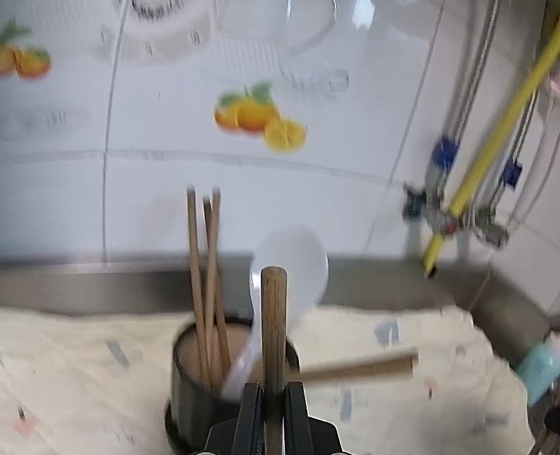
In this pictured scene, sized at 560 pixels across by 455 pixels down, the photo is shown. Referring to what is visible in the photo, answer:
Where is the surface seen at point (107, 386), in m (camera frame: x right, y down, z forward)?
(-0.185, 0.160, 0.312)

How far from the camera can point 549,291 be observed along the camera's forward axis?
483mm

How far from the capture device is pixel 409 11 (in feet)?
1.10

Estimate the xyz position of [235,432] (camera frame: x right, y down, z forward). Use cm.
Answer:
(-1.3, 5.7, 8.6)

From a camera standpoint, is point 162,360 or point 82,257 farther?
point 162,360

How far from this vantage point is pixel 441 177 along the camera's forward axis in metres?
0.42

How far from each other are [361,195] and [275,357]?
351 millimetres

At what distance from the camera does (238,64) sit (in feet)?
1.02

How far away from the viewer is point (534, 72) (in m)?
0.34

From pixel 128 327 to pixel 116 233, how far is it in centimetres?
10.5

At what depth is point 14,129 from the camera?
0.25m

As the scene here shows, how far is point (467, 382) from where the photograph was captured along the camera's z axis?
1.420 feet

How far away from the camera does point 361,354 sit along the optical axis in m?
0.45

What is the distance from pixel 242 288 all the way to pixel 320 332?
12.4 centimetres

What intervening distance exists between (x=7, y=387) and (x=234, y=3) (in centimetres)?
44.7

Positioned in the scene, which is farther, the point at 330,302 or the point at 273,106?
the point at 330,302

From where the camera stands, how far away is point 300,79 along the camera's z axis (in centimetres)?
34.0

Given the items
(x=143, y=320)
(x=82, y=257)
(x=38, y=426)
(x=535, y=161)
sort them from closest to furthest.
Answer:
(x=38, y=426), (x=82, y=257), (x=143, y=320), (x=535, y=161)

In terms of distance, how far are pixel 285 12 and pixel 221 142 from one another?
0.15 metres

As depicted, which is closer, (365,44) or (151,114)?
(151,114)

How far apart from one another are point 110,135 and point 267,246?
18.5 centimetres

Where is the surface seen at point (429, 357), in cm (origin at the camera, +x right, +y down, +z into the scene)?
(22.8, 18.7, 46.8)

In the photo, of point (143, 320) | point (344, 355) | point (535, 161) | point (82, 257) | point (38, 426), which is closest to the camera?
point (38, 426)
